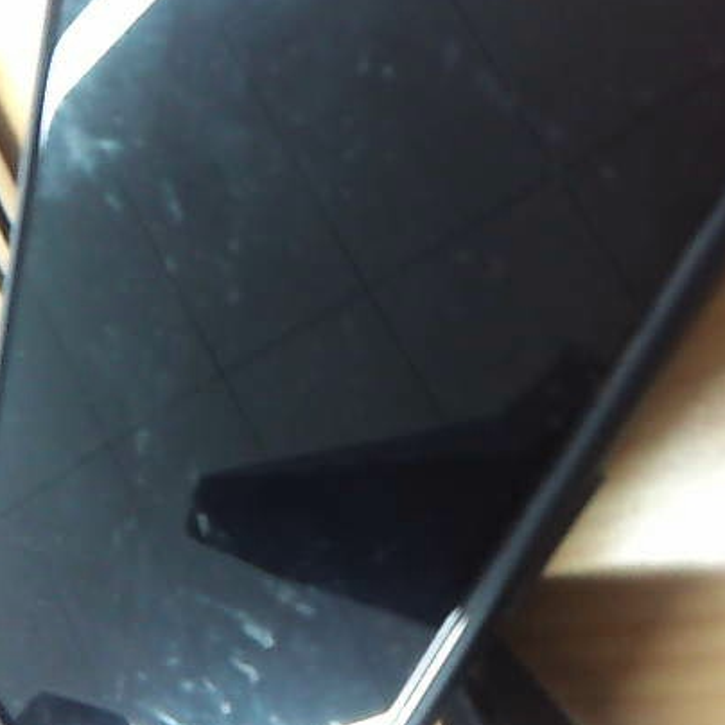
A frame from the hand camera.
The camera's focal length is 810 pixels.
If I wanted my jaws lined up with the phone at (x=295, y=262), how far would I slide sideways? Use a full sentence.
The lateral offset of the phone from the gripper fingertips is 0.9 cm to the right.

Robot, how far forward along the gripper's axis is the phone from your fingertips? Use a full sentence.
For the fingertips to be even with the phone, the arm must advance 1.5 cm.

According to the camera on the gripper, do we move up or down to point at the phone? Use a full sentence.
For pointing at the phone, the required shift in the wrist image is up.

